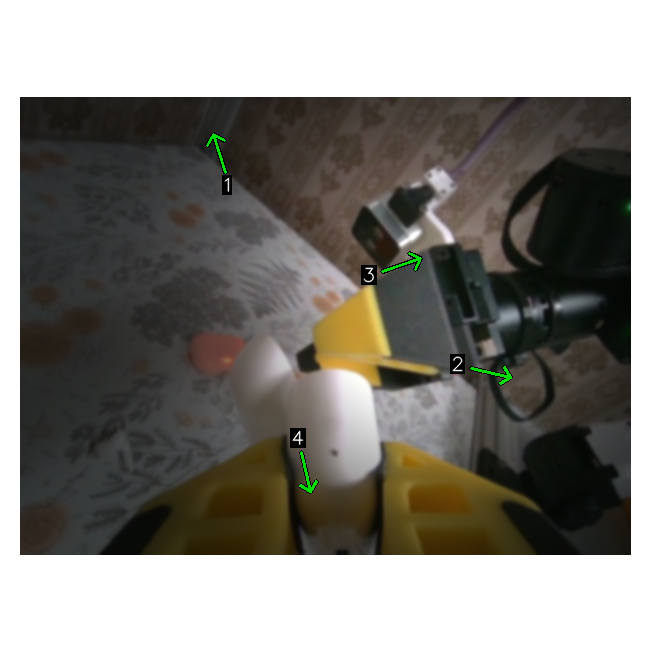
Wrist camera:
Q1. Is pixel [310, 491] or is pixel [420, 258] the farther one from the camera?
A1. Pixel [420, 258].

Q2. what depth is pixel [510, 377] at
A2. 71.2 centimeters.

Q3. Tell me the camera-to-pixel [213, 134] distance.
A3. 74.0 centimeters.

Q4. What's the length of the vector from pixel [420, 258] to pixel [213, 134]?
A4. 71.8 centimeters.

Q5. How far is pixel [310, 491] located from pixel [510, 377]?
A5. 73.0 centimeters.

